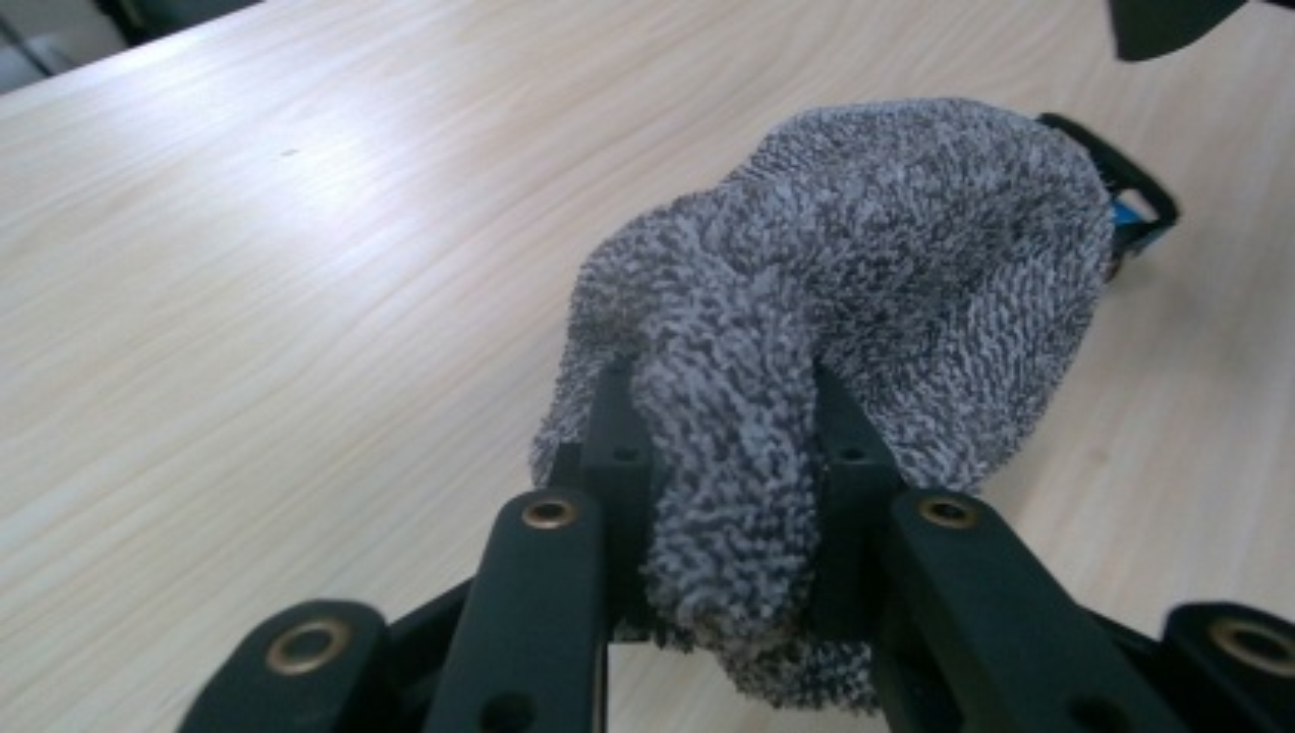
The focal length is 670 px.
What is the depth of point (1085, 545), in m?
0.190
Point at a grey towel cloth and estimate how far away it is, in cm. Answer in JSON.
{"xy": [887, 255], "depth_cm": 10.0}
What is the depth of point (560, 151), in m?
0.290
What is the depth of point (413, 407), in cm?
20.9
